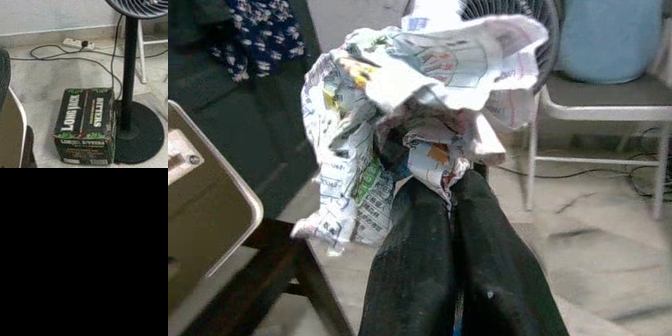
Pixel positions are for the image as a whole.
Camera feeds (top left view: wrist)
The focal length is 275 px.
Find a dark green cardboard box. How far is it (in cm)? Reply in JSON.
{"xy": [85, 125], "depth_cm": 88.7}
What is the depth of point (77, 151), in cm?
89.1
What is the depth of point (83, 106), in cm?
94.7
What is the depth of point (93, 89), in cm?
100.1
